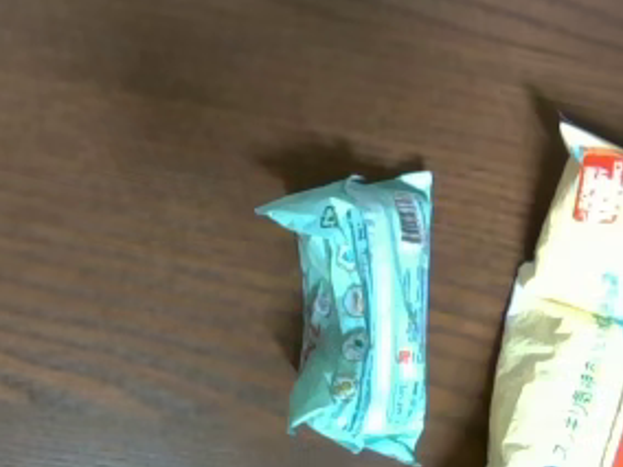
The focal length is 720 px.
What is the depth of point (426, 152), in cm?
32.8
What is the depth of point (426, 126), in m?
0.329
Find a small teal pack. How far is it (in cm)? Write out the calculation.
Position in the image: (358, 220)
Endpoints: (344, 183), (344, 446)
Size in the image = 446 - 183 = 263 px
Real size ~ 10.6 cm
Depth = focal length * real size / size in the image = 720 * 10.6 / 263 = 29.0 cm
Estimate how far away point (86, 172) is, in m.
0.319
